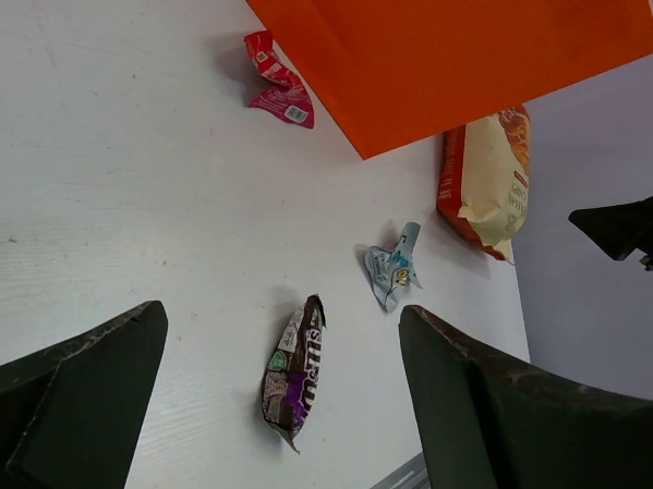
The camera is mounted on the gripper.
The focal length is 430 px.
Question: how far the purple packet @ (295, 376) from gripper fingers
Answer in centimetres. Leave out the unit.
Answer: 21.3

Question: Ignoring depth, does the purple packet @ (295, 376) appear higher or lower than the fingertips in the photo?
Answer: lower

